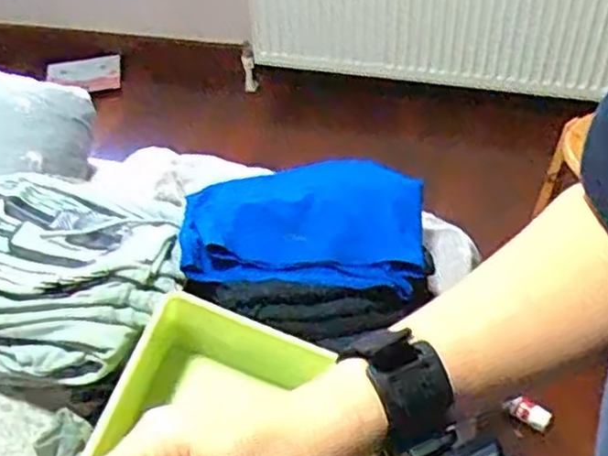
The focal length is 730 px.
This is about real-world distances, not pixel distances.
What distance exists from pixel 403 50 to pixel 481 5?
0.842 ft

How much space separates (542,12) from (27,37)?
1.427m

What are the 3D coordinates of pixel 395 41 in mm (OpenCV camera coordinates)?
(278, -568, 2221)

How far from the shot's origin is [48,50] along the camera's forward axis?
201.1cm

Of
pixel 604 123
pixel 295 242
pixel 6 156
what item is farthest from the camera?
pixel 6 156

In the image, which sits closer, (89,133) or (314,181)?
(314,181)

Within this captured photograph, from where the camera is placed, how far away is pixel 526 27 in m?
2.102

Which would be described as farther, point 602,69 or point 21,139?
point 602,69

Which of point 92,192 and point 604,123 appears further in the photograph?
point 92,192

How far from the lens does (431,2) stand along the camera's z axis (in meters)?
2.174

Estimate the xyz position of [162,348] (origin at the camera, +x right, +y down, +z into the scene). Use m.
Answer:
(-0.148, 0.126, 0.763)

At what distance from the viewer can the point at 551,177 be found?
5.463 ft

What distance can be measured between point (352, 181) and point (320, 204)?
0.244 ft

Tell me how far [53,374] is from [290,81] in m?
1.423

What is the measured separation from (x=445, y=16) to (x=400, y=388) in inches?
79.26

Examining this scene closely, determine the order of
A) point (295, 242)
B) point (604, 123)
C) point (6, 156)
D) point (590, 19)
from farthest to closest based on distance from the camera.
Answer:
1. point (590, 19)
2. point (6, 156)
3. point (295, 242)
4. point (604, 123)

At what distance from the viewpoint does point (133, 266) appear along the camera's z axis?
2.692 ft

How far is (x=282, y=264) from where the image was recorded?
0.888 metres

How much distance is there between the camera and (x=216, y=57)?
206.8 centimetres

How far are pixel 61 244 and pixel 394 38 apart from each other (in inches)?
63.18

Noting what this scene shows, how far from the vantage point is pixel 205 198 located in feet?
3.194

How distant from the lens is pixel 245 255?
0.879m

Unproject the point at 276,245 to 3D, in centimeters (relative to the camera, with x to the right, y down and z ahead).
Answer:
(-3.4, 2.2, 89.1)
